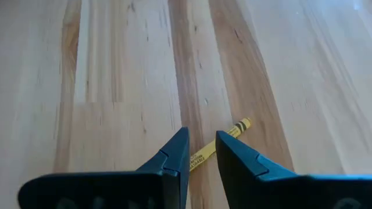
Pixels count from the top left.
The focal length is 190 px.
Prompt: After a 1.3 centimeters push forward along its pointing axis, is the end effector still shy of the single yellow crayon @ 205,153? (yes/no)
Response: yes

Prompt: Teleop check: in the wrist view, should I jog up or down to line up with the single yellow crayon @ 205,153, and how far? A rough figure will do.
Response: down: 3 centimeters

